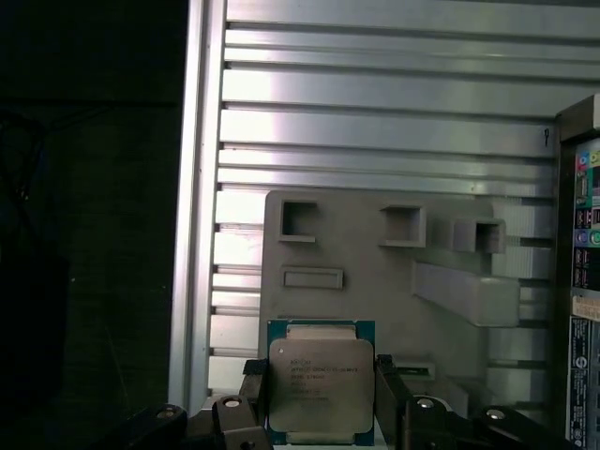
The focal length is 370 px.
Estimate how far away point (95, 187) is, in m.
1.205
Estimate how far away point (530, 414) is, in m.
0.356
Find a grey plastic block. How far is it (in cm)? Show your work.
Pixel: (486, 300)
Endpoints: (462, 316), (469, 273)
Size in the image = √((469 − 462)² + (316 − 273)²) = 44 px
Actual size ≈ 2.7 cm
Depth = focal length × actual size ÷ size in the image = 370 × 2.7 ÷ 44 = 22.7 cm
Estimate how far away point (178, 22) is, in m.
1.200
